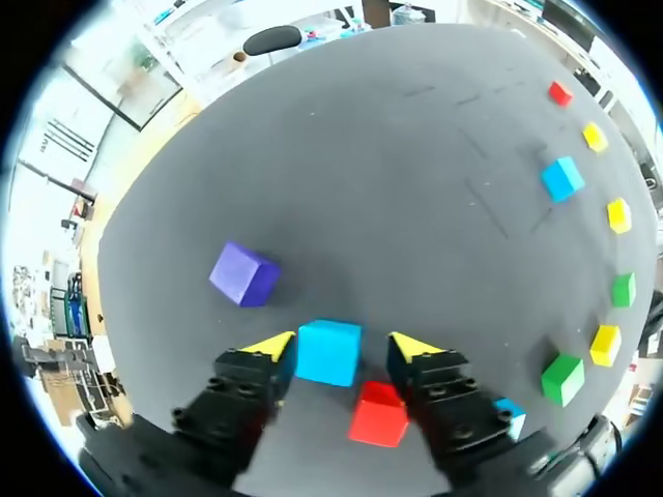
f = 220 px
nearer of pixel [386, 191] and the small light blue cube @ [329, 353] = small light blue cube @ [329, 353]
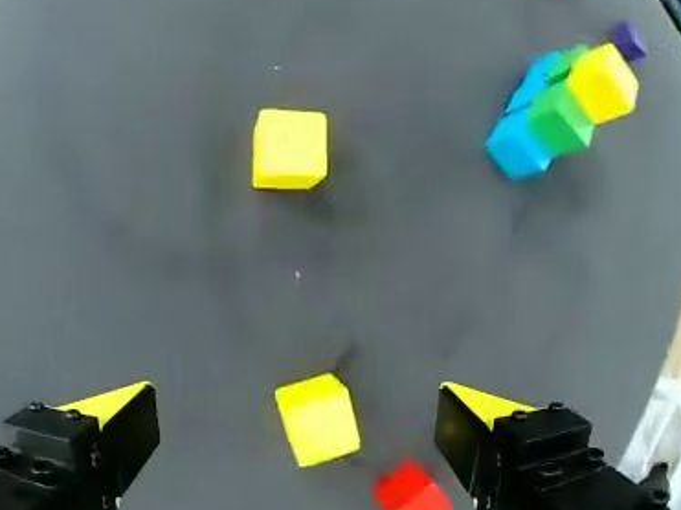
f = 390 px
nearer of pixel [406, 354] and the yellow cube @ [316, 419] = yellow cube @ [316, 419]
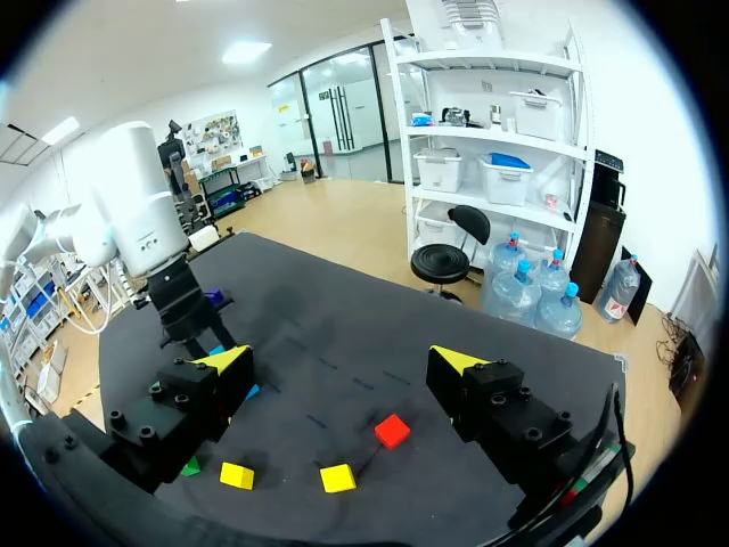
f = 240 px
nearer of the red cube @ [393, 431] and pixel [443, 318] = red cube @ [393, 431]
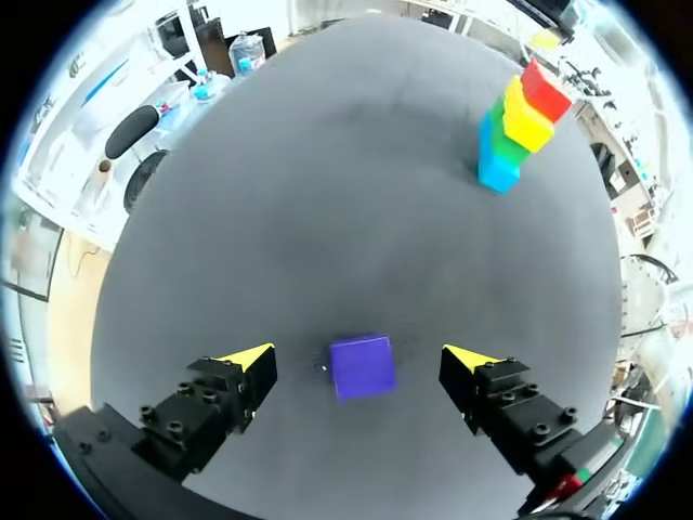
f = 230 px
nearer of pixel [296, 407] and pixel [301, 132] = pixel [296, 407]
